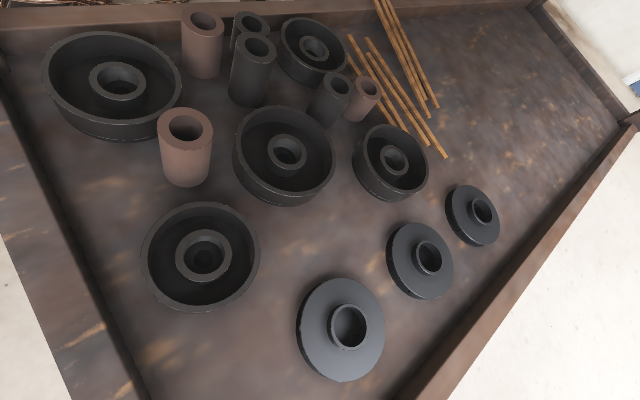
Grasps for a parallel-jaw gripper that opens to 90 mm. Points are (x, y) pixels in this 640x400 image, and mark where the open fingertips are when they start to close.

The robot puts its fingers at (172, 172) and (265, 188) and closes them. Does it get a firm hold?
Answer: No

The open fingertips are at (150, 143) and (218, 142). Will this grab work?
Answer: Yes

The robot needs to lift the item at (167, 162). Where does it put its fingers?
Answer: [[145, 146], [224, 151]]

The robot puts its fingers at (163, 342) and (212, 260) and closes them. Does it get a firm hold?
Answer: No

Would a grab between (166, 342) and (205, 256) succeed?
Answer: No

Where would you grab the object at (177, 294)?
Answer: [[215, 246], [257, 317]]

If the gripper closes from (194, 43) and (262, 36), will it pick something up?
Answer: No

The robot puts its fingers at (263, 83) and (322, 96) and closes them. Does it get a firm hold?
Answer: No

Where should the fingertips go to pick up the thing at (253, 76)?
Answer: [[222, 59], [278, 80]]

